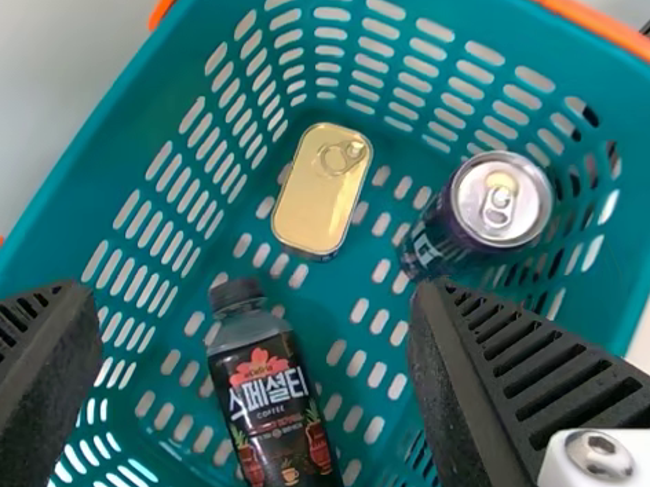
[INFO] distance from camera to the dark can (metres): 0.299
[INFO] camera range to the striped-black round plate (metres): No striped-black round plate in this image.
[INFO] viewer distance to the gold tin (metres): 0.405
